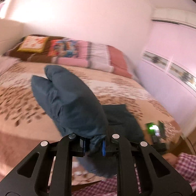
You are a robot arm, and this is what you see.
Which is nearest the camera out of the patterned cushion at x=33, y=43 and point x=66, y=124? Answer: point x=66, y=124
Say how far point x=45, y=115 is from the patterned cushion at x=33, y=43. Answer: around 1.056 metres
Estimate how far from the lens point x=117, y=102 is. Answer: around 0.647 metres
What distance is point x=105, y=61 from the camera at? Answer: around 1.256 metres
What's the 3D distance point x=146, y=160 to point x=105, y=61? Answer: around 1.332 metres
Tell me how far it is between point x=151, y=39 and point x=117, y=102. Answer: around 2.036 metres
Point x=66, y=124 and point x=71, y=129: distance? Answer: around 0.007 metres
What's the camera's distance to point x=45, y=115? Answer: around 0.358 metres
